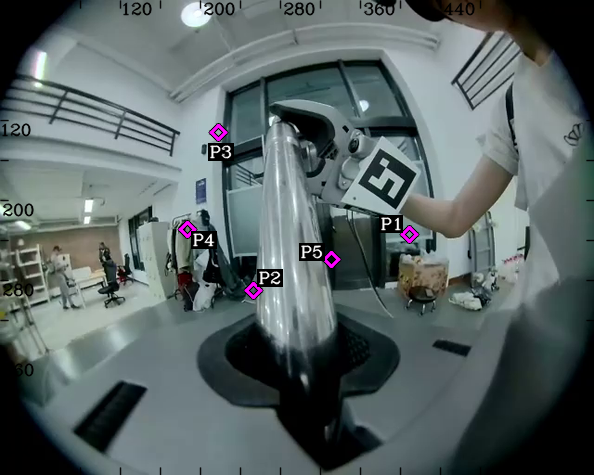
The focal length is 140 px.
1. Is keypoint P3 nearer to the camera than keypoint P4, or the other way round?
keypoint P4
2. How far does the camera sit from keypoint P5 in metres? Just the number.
2.19
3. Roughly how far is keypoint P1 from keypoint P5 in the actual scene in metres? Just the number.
1.34
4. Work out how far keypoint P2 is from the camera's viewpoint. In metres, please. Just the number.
2.01
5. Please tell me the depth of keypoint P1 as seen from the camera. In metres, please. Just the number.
1.89
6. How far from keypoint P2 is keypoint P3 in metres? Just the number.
3.11
